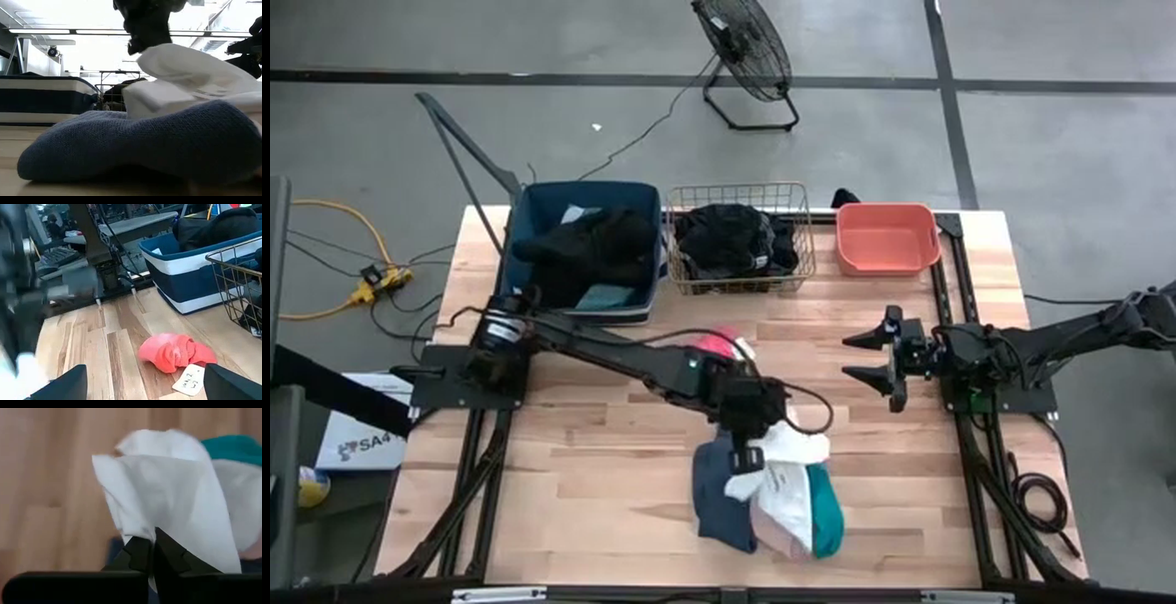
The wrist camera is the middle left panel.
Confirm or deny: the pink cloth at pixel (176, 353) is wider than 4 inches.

Nope.

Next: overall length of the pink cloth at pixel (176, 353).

3.8 inches.

